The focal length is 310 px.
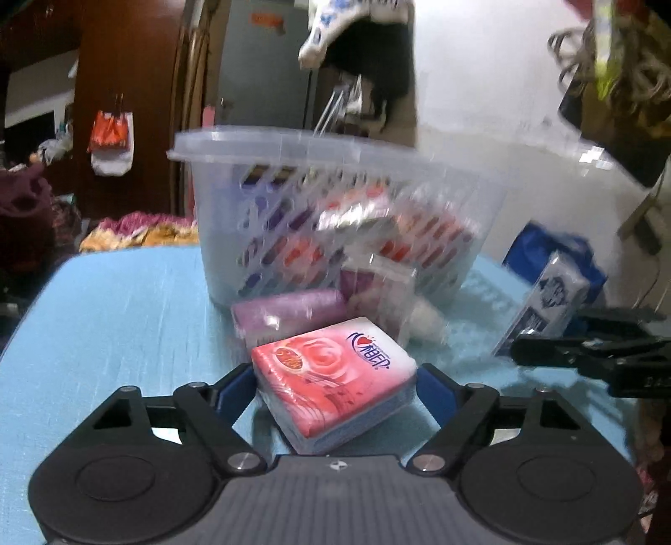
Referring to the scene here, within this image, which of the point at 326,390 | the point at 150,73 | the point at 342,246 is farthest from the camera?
the point at 150,73

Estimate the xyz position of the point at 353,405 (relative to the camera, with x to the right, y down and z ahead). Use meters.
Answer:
(0.007, 0.043, 0.122)

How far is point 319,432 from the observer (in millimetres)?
114

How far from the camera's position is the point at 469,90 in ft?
2.69

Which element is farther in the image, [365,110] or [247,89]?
[247,89]

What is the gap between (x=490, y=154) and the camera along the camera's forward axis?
816mm

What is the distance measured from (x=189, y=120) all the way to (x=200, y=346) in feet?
8.22

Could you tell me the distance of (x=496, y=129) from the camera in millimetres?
768

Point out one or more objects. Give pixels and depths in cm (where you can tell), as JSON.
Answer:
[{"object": "purple packet", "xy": [289, 310], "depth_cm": 17.5}, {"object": "pink tissue pack", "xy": [334, 380], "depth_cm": 13.0}, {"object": "clear slotted basket", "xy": [336, 218]}]

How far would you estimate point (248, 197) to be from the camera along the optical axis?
184mm

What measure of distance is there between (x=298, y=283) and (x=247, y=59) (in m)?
2.57

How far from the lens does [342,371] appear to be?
0.13m

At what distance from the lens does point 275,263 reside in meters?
0.22

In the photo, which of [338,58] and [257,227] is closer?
[257,227]

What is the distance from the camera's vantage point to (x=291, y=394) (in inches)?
4.86

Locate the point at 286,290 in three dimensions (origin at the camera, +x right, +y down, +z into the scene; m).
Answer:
(-0.037, -0.006, 0.235)

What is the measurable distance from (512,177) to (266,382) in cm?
91.4

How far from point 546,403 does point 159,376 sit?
0.20m
